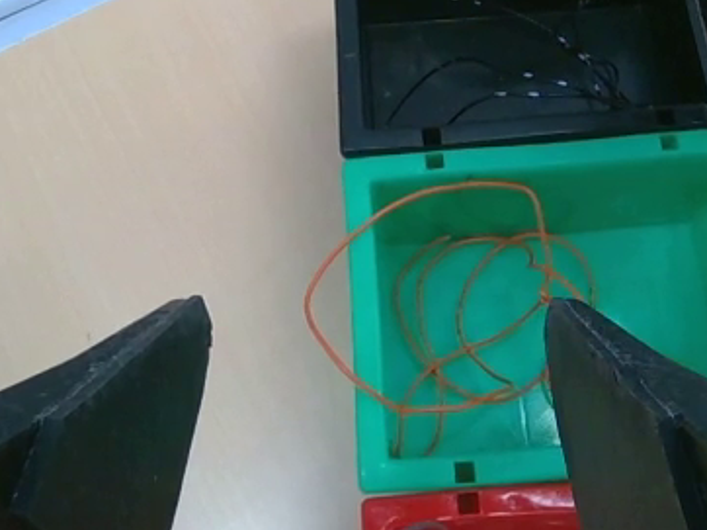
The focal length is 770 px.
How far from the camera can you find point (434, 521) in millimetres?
243

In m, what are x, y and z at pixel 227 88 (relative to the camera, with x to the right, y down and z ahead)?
(-0.062, -0.087, 0.380)

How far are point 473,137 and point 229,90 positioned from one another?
0.15 meters

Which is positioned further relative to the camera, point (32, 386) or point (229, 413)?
point (229, 413)

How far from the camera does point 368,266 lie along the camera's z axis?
0.888ft

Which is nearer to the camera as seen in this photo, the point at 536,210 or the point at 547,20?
the point at 536,210

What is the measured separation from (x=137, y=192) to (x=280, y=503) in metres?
0.16

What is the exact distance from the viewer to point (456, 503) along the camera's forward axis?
243mm

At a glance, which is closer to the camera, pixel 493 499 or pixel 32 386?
pixel 32 386

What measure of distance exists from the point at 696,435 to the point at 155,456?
84 mm

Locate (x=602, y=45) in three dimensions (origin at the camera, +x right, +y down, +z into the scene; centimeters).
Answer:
(12.3, -10.8, 36.6)

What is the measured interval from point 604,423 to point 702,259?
240mm

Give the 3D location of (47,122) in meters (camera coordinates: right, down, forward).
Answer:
(-0.150, -0.070, 0.383)

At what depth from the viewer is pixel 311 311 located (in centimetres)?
34.4

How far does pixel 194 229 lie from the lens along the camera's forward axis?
1.181 feet

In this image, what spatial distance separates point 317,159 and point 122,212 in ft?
0.31

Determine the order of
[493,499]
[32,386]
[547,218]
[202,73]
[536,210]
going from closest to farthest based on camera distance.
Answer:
[32,386], [493,499], [536,210], [547,218], [202,73]

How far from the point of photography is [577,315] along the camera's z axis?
0.13 metres

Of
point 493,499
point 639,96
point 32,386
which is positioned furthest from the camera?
point 639,96

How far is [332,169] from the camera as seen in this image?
363 mm

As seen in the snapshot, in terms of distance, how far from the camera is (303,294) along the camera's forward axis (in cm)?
34.7

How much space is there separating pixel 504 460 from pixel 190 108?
0.761 feet

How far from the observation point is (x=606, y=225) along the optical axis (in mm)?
333
